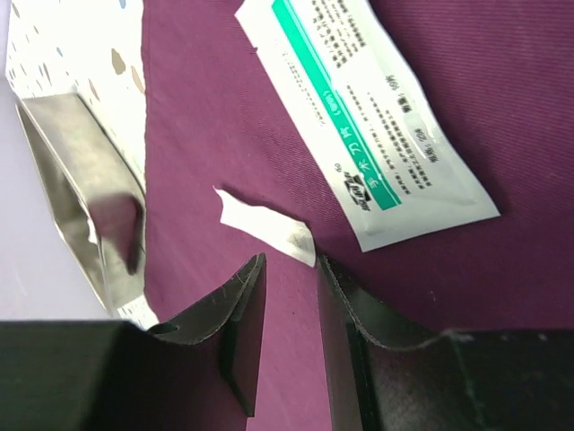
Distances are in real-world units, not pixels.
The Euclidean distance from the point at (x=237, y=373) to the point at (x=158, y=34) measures 161 mm.
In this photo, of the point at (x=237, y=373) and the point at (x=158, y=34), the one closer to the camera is the point at (x=237, y=373).
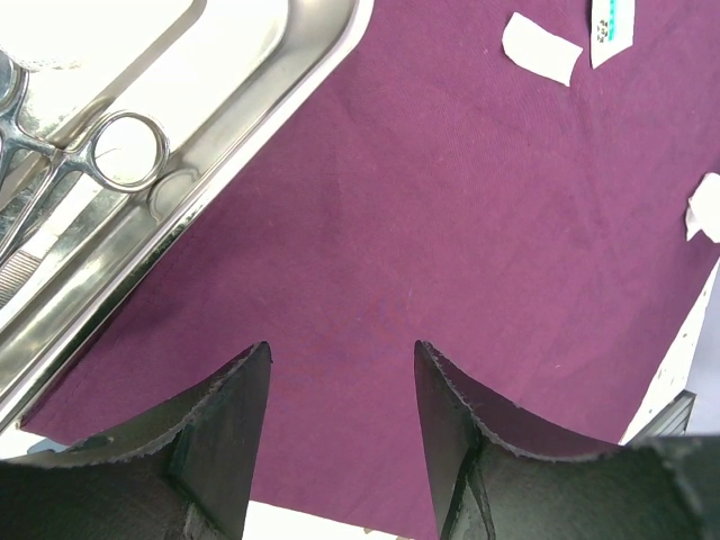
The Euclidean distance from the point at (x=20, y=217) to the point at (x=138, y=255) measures 49 mm.
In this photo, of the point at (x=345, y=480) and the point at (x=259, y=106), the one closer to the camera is the point at (x=259, y=106).
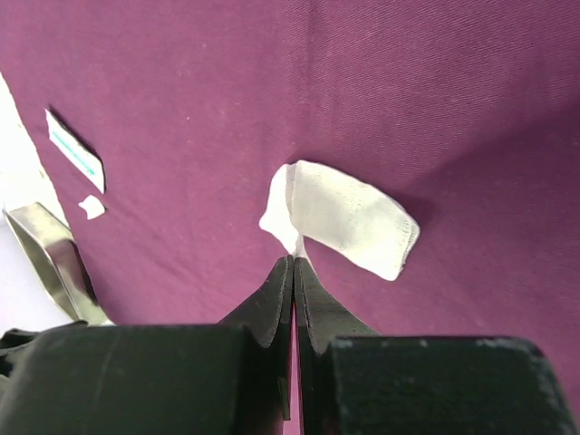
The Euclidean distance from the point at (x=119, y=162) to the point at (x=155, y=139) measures 79 mm.
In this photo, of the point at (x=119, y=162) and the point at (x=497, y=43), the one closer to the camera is the point at (x=497, y=43).
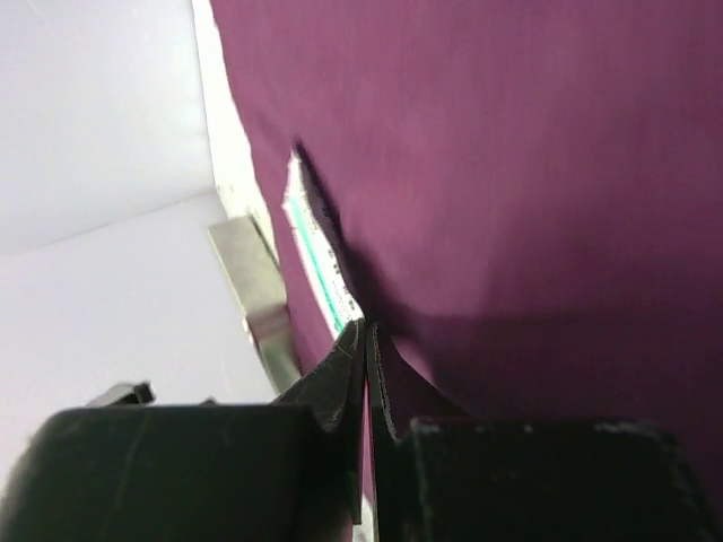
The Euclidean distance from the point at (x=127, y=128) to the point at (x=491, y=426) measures 469 mm.
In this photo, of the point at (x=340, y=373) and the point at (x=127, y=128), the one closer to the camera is the point at (x=340, y=373).
